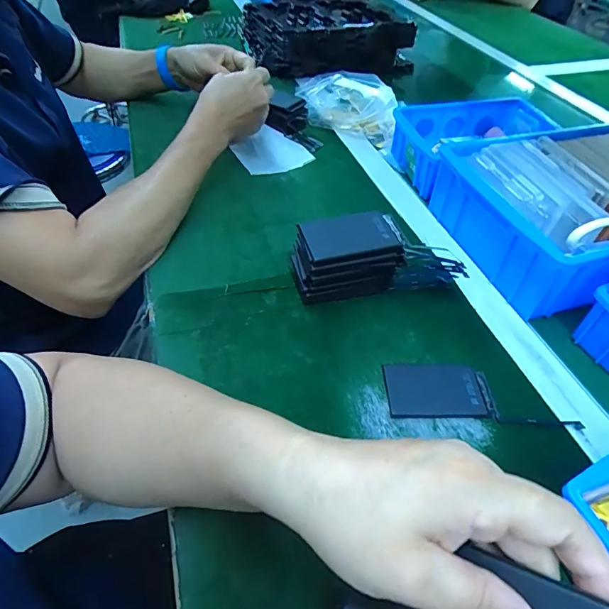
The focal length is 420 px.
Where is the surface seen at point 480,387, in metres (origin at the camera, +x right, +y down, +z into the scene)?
(0.144, 0.069, 0.343)

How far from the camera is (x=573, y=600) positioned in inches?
5.96

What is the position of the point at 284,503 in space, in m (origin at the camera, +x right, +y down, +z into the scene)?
(-0.008, 0.084, 0.175)

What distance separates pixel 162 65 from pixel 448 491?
693 millimetres

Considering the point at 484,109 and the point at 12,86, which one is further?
the point at 484,109

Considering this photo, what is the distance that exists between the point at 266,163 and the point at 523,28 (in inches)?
44.88

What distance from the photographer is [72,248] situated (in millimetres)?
370

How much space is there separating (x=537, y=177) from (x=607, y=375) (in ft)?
0.665

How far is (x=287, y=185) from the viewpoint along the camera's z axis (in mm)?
558

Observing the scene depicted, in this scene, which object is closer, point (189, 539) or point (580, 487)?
point (580, 487)

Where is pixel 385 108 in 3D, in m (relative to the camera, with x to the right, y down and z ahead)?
(0.120, -0.289, 0.615)

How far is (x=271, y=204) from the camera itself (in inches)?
20.36

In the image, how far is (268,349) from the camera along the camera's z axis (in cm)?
36.3

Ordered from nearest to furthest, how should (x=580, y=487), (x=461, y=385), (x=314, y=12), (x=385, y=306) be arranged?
(x=580, y=487)
(x=461, y=385)
(x=385, y=306)
(x=314, y=12)

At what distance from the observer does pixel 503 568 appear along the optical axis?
16.6cm

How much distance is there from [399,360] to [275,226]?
0.728ft

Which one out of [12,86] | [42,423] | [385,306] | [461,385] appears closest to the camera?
[42,423]

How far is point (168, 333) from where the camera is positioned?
0.374 metres

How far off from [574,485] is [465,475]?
12.5cm

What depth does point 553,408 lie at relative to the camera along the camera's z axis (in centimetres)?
33.2

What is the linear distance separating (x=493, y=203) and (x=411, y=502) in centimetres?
32.9

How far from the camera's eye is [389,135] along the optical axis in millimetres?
630

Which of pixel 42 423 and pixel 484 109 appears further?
pixel 484 109
